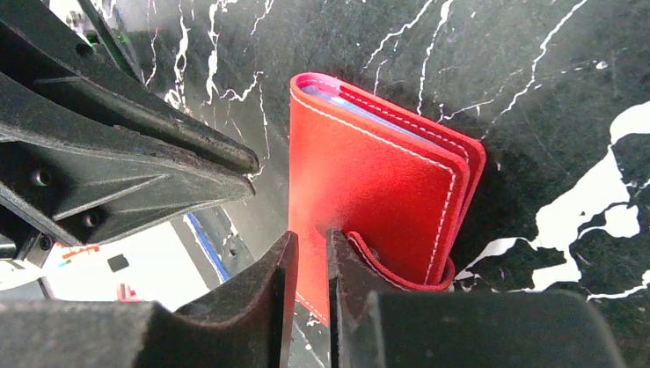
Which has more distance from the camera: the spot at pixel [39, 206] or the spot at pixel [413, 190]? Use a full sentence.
Checking the spot at pixel [413, 190] against the spot at pixel [39, 206], the farther from the camera turns out to be the spot at pixel [39, 206].
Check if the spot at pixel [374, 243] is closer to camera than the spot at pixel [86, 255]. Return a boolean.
true
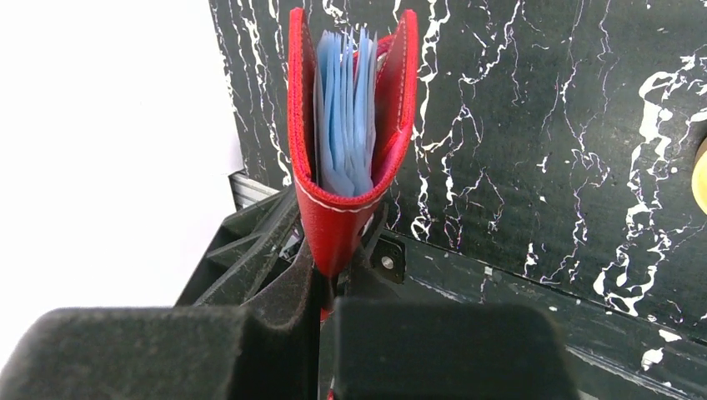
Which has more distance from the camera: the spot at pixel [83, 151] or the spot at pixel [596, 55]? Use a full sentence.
Checking the spot at pixel [596, 55] against the spot at pixel [83, 151], the farther from the camera turns out to be the spot at pixel [83, 151].
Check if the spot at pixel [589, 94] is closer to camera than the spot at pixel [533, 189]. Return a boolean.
true
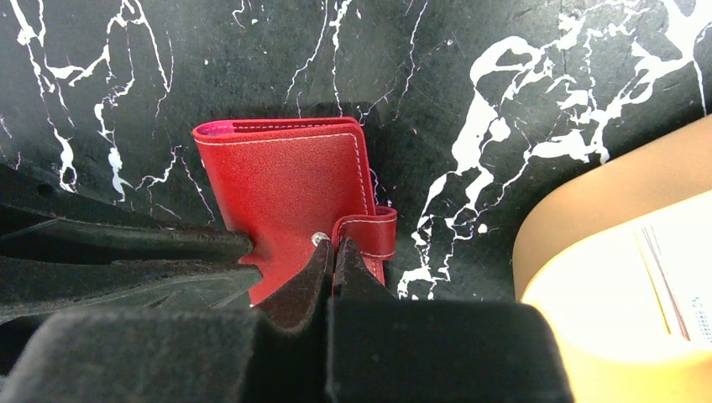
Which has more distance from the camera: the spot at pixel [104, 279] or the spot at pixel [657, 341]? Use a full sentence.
Checking the spot at pixel [657, 341] against the spot at pixel [104, 279], the farther from the camera turns out to be the spot at pixel [657, 341].
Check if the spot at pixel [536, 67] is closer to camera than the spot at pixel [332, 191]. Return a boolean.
true
